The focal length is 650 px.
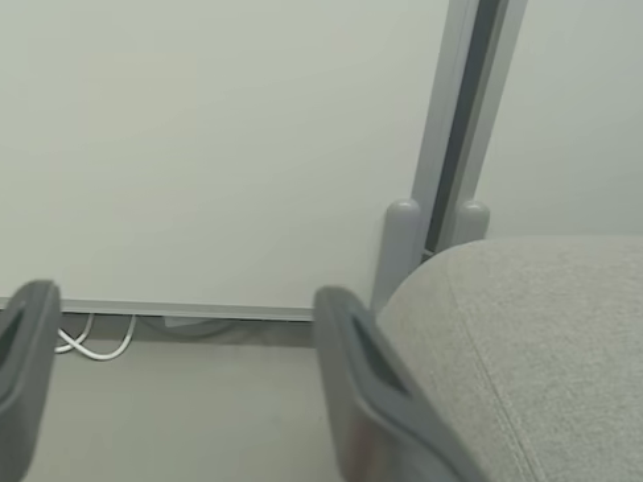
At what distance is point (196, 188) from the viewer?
750 millimetres

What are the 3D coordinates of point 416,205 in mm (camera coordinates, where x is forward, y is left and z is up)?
(792, -107, 41)

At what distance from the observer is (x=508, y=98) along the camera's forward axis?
750 millimetres

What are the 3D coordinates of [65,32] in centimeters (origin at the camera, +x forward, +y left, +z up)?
(64.8, 26.7, 22.1)

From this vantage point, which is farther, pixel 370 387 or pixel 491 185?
pixel 491 185

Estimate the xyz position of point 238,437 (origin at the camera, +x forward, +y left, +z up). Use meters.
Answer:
(0.742, 0.097, -0.230)

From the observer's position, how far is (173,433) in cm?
73.0

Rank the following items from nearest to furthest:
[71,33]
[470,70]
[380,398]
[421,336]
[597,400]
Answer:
1. [380,398]
2. [597,400]
3. [421,336]
4. [71,33]
5. [470,70]

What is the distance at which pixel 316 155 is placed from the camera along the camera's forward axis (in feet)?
2.461

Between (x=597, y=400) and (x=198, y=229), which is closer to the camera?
(x=597, y=400)

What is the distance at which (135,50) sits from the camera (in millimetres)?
668

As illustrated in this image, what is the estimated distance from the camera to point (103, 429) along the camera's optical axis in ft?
2.364

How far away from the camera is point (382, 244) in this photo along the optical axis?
2.682 ft

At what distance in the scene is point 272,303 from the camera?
2.757ft

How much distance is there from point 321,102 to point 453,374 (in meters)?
0.410

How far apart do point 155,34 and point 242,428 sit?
1.492 ft

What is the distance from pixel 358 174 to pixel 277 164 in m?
0.093

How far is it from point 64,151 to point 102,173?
0.051 meters

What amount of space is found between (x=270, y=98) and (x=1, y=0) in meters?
0.299

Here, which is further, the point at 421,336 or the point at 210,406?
the point at 210,406

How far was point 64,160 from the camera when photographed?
71.3cm

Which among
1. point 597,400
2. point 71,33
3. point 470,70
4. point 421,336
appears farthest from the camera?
point 470,70

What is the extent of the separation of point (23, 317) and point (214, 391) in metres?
0.743
